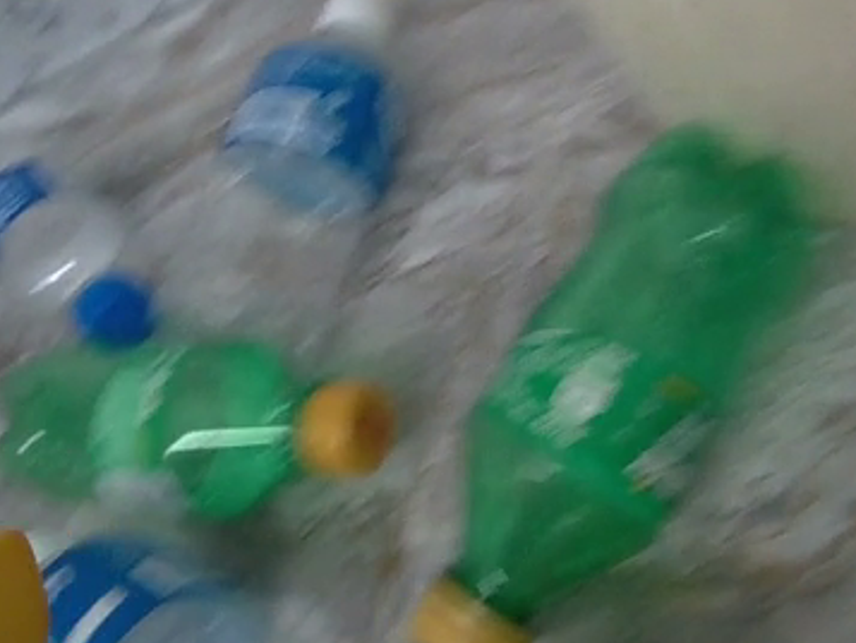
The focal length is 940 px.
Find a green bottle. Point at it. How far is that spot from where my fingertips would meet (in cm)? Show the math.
Where the fingertips would meet: at (502, 569), depth ≈ 9.3 cm
Green bottle: at (598, 416), depth ≈ 23.4 cm
Forward = object depth − fingertip depth = 23.4 − 9.3 = 14.1 cm
Right of the fingertips ≈ 2.5 cm
Down from the fingertips ≈ 1.5 cm
Total distance = √(forward² + right² + down²) = √(14.1² + 2.5² + 1.5²) = 14.4 cm
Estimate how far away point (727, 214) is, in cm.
26.1
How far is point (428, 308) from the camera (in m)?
0.35
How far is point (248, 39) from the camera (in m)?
0.51
